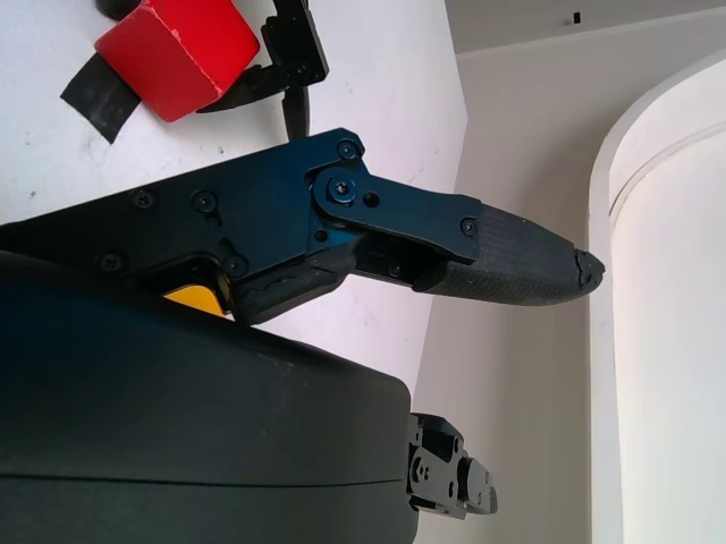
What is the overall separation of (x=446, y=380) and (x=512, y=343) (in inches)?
4.16

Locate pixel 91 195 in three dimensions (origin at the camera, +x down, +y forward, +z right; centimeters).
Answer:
(-3.8, 21.3, -13.6)

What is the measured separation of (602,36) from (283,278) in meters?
1.042

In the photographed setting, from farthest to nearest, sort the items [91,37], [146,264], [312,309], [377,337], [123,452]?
[377,337], [312,309], [91,37], [146,264], [123,452]

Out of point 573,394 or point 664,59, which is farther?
point 664,59

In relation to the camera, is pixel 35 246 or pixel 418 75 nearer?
pixel 35 246

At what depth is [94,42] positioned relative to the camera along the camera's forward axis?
210mm

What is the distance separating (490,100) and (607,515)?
0.770m

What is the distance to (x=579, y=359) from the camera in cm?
58.0

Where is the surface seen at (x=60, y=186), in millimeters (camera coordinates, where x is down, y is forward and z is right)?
(-39, 201, -142)

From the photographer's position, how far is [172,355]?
58 millimetres

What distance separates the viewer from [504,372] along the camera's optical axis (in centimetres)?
61.0

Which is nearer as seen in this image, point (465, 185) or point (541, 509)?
point (541, 509)

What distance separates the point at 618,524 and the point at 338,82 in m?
0.484

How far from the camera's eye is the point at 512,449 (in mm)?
562

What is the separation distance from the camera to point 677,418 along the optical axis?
1.729 ft

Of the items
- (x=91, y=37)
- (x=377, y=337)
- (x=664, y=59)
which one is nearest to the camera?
(x=91, y=37)

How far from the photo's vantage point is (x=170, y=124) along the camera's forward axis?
255 mm

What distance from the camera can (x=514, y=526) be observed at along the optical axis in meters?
0.519

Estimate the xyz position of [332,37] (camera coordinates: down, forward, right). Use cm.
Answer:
(-21.3, 40.2, -3.6)

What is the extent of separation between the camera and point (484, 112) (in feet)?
2.964

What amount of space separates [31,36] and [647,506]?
659 mm

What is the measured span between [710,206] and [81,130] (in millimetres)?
749
